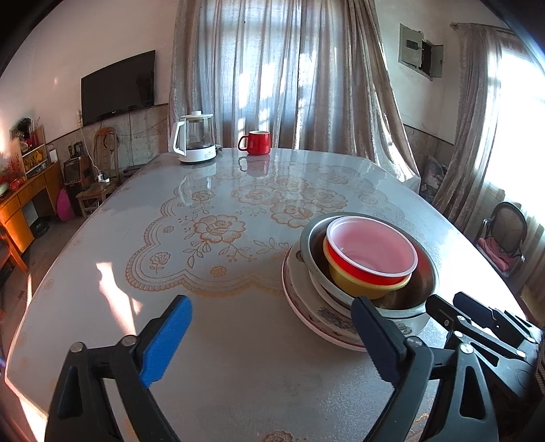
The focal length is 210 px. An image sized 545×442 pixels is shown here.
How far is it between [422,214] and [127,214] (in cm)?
74.8

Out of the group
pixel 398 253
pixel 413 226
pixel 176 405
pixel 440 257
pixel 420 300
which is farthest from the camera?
pixel 413 226

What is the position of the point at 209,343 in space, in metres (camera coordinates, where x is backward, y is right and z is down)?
(-0.192, -0.064, 0.111)

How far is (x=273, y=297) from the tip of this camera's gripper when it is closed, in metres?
0.124

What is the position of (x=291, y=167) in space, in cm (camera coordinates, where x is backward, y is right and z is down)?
(-65.3, 6.5, -22.7)

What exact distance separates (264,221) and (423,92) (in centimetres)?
279.0

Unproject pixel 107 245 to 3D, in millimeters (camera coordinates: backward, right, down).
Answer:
(-296, -298, 15)

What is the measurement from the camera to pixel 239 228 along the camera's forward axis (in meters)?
0.363

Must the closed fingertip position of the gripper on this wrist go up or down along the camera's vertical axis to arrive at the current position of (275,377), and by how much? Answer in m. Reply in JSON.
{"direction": "down", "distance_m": 0.100}

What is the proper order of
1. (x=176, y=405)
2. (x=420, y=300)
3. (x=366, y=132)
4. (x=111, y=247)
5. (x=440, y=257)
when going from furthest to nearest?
(x=366, y=132), (x=440, y=257), (x=111, y=247), (x=420, y=300), (x=176, y=405)

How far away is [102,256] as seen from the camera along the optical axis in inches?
10.73

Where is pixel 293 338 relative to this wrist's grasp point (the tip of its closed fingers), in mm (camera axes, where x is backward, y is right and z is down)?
(-74, 23, 73)

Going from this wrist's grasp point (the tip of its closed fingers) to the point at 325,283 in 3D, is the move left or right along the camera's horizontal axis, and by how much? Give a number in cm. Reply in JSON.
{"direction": "right", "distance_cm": 4.8}

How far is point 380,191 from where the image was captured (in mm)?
564

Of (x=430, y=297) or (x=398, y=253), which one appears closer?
(x=430, y=297)

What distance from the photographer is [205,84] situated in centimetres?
142.4

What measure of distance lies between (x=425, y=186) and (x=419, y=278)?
268.6 centimetres

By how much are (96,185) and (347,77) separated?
2.596 metres

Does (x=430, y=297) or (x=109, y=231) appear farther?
(x=109, y=231)

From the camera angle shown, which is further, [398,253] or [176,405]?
[398,253]

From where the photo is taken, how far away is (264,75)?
1.396 meters

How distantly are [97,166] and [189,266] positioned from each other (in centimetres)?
236.8

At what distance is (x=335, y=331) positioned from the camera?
0.557 ft

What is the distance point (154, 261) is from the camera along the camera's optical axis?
27.9 cm

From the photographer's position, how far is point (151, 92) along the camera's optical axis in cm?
139.7

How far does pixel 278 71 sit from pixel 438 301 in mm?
1957

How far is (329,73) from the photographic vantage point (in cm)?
135.3
